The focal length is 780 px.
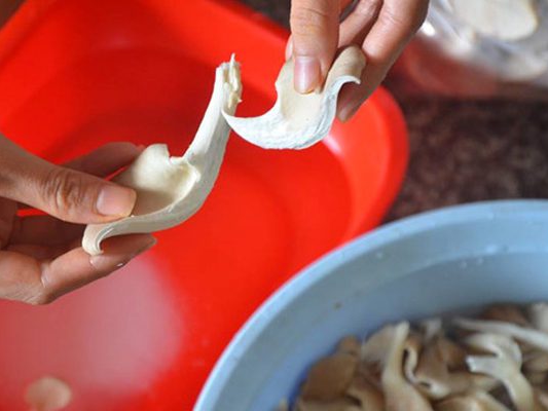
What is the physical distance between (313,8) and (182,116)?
405 millimetres

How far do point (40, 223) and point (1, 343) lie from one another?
0.66ft

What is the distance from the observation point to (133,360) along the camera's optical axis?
2.51 ft

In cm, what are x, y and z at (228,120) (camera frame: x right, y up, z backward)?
(-3, 5, -50)

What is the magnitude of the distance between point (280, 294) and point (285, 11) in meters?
0.45

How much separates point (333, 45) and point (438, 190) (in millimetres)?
392

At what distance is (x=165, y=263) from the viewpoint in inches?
31.7

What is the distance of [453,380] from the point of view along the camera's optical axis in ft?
2.16

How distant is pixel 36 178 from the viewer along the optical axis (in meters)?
0.48

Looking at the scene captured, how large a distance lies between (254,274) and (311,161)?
0.13 m

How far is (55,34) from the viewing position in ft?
2.69

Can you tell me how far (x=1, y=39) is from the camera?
0.77 m

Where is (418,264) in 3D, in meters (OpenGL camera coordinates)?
(0.12, -0.05, -0.65)

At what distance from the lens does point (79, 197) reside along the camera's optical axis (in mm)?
475

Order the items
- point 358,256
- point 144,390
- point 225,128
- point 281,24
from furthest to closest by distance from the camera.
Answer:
point 281,24
point 144,390
point 358,256
point 225,128

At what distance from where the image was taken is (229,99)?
0.52m

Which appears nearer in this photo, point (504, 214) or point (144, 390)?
point (504, 214)

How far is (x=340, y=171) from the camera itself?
31.7 inches

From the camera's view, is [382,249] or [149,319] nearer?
[382,249]

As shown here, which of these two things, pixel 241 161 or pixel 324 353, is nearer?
pixel 324 353

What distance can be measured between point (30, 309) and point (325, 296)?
1.07 feet

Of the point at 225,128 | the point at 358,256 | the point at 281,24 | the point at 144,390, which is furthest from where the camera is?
the point at 281,24

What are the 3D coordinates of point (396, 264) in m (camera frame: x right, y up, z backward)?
(0.10, -0.05, -0.64)
